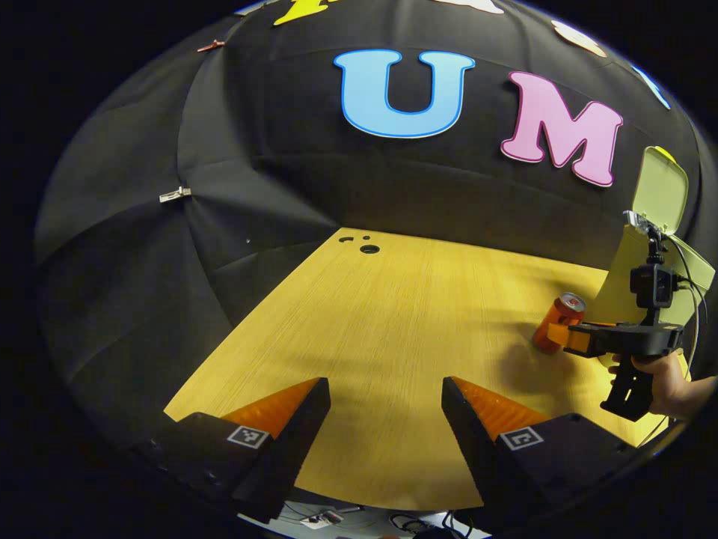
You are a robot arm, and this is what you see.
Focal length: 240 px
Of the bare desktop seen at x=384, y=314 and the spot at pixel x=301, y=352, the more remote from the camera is the bare desktop seen at x=384, y=314.
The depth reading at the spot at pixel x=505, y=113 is 37.1 centimetres.
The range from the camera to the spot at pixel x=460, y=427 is 9.5 centimetres.
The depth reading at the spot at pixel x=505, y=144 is 41.9 centimetres.
